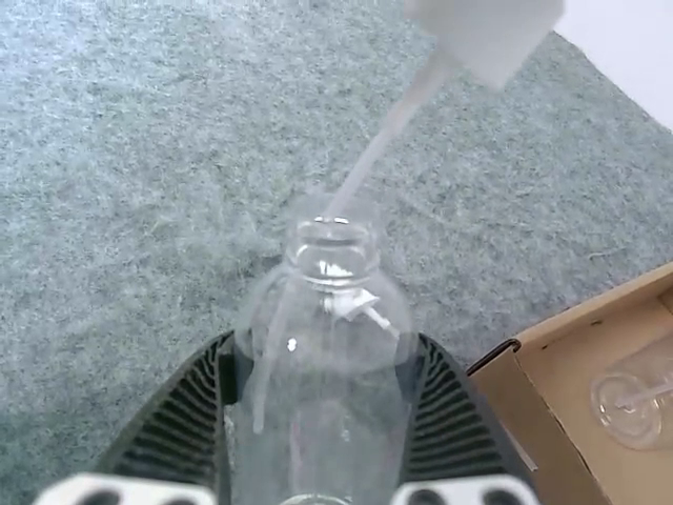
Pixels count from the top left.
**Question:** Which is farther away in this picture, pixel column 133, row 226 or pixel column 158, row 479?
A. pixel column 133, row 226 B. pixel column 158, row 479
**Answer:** A. pixel column 133, row 226

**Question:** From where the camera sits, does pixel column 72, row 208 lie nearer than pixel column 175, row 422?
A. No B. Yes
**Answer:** A. No

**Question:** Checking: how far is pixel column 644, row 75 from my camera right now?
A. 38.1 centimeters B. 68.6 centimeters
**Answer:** A. 38.1 centimeters

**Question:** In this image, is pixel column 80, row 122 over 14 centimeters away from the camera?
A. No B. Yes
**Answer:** B. Yes

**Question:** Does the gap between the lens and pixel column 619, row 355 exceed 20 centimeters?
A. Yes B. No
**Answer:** A. Yes

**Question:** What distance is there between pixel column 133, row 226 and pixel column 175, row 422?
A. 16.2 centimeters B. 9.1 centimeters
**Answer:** A. 16.2 centimeters

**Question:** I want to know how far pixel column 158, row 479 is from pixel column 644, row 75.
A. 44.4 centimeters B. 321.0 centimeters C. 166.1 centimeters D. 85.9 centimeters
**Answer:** A. 44.4 centimeters

